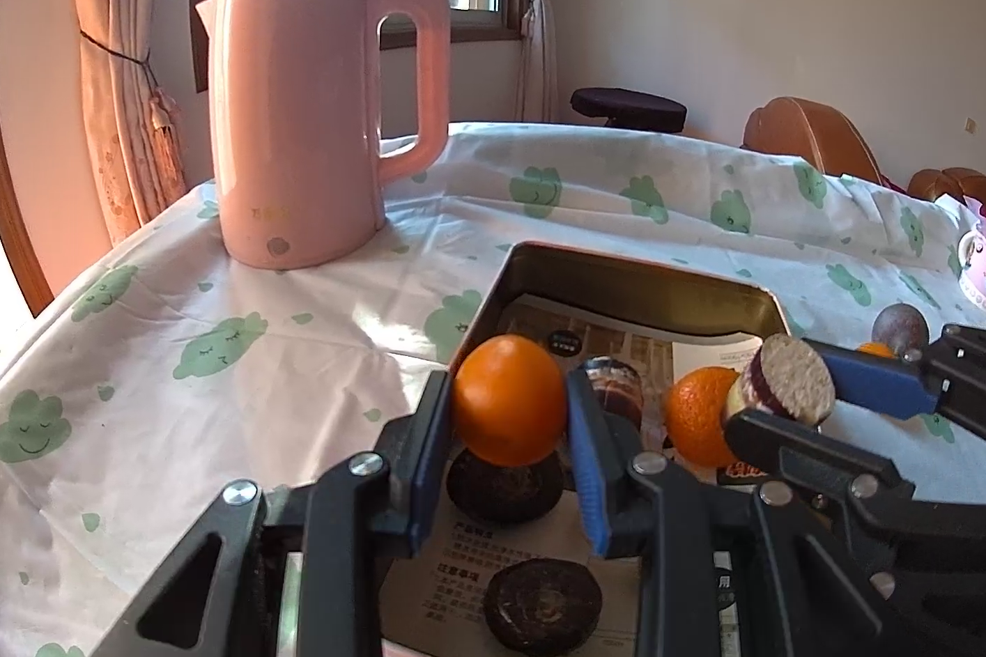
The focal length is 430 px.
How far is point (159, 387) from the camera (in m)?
0.174
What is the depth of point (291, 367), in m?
0.200
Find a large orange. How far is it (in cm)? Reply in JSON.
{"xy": [510, 391], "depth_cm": 10.6}
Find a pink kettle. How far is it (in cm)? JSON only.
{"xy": [301, 168], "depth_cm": 25.7}
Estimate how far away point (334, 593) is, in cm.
4.5
